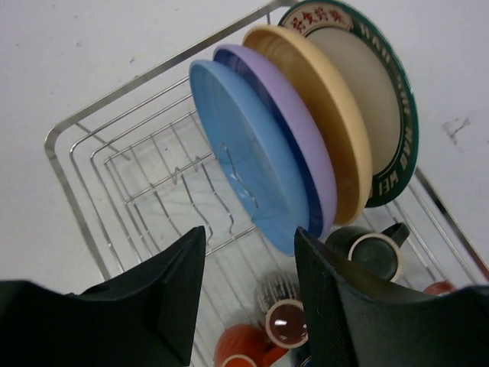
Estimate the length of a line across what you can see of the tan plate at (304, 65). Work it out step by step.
Physical size: about 14.7 cm
Edges: (275, 26), (366, 202)
Apparent size = sqrt((366 - 275)^2 + (202 - 26)^2) = 198 px
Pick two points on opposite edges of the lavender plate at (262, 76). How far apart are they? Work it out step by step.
Physical size: about 14.6 cm
Edges: (239, 46), (334, 217)
Apparent size = sqrt((334 - 239)^2 + (217 - 46)^2) = 196 px
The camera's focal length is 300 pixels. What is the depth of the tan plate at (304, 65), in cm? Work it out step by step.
Depth = focal length * physical size / apparent size = 300 * 14.7 / 198 = 22.3 cm
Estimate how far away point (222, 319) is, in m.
0.371
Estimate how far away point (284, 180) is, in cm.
20.2
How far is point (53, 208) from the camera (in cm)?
40.9
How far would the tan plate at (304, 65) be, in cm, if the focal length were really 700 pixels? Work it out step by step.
Depth = focal length * physical size / apparent size = 700 * 14.7 / 198 = 52.0 cm
